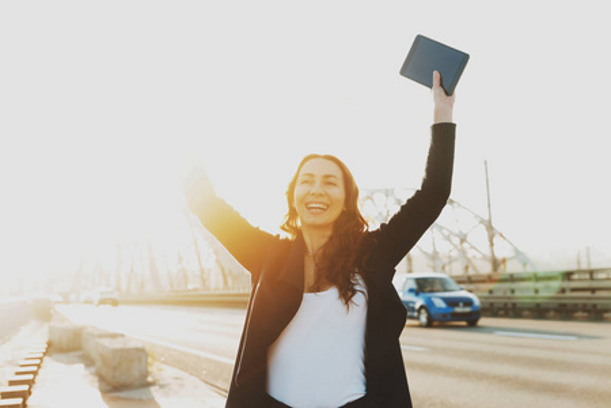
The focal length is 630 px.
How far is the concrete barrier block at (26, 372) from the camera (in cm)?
744.1
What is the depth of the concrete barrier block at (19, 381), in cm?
654.7
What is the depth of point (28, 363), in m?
8.105
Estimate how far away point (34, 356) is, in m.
8.852
